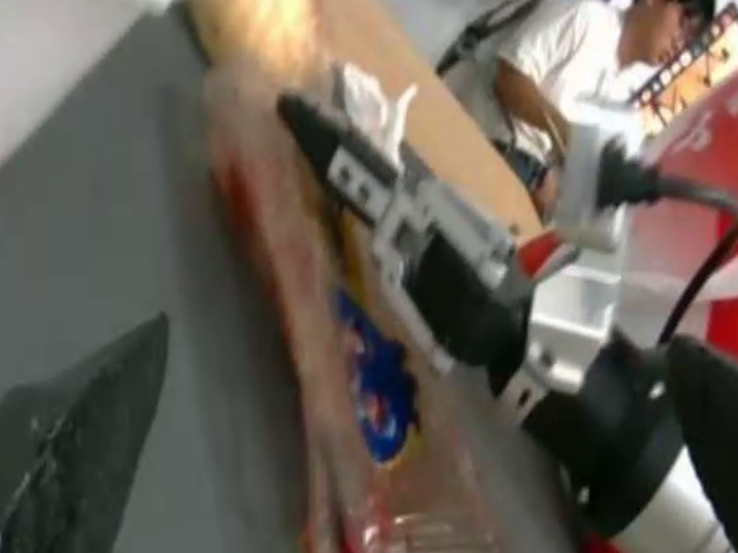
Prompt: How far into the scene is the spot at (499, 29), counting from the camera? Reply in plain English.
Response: The spot at (499, 29) is at a depth of 230.6 centimetres.

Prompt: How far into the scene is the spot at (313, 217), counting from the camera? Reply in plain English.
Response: The spot at (313, 217) is at a depth of 28.2 centimetres.

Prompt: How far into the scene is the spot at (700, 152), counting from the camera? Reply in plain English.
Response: The spot at (700, 152) is at a depth of 44.1 centimetres.

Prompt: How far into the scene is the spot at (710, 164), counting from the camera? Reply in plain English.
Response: The spot at (710, 164) is at a depth of 43.0 centimetres.

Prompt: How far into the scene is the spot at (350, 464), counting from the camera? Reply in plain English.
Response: The spot at (350, 464) is at a depth of 22.4 centimetres.

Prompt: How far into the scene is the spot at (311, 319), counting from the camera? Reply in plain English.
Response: The spot at (311, 319) is at a depth of 25.0 centimetres.

